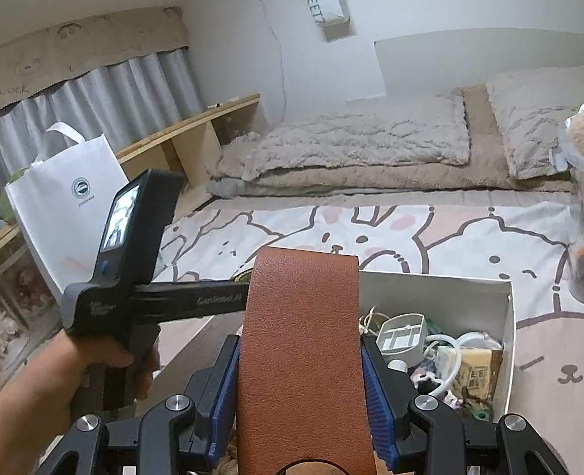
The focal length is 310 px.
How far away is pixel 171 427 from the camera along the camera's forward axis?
0.064m

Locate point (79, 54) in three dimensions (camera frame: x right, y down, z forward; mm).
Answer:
(-834, -743, 850)

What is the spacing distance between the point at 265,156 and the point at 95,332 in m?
0.832

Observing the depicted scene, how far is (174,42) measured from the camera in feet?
3.996

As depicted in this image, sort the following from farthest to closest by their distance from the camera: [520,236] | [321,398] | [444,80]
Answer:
1. [444,80]
2. [520,236]
3. [321,398]

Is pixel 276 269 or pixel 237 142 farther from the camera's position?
pixel 237 142

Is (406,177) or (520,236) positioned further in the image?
(406,177)

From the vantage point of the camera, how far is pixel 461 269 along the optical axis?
43.2cm

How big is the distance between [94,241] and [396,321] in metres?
0.584

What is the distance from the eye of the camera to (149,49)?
112.1cm

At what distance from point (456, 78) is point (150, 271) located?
111.7cm

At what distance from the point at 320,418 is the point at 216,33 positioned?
1565 millimetres

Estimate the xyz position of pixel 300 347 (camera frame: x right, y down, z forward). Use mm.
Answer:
(3, 38, 103)

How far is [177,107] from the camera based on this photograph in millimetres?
1315

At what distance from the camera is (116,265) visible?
165 millimetres

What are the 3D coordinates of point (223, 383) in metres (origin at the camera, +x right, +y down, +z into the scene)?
(-0.021, 0.044, 0.086)

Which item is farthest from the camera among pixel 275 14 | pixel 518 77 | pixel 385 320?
pixel 275 14

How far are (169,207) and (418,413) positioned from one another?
182mm

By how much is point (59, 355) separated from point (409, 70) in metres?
1.198

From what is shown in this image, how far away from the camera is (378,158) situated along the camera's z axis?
2.547 ft

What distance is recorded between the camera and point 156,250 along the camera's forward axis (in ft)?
0.605

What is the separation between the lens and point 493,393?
23.0 cm

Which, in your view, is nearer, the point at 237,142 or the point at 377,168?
the point at 377,168
